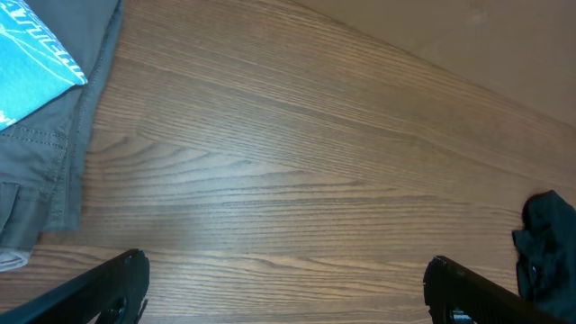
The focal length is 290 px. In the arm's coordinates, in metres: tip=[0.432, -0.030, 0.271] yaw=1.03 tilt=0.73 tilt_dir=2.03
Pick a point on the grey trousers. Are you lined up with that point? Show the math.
Grey trousers: at (45, 140)
Going straight down, the gripper lands at: (184, 221)
Offset right in the picture ≈ -0.120 m
Offset up in the picture ≈ 0.069 m
Picture right, in the arm's axes = (cos(yaw), sin(yaw)) = (cos(1.03), sin(1.03)) = (0.515, 0.857)
Picture up, in the arm's axes = (-sin(yaw), cos(yaw)) = (-0.857, 0.515)
Move = offset right · picture right + offset up · picture up = -0.120 · (0.515, 0.857) + 0.069 · (-0.857, 0.515) = (-0.121, -0.067) m
New position = tip + move = (0.432, -0.030) + (-0.121, -0.067) = (0.311, -0.097) m
Length of the move = √((-0.121)² + (-0.067)²) = 0.138 m
Lined up (within 0.02 m)? 0.138 ≥ 0.02, so no
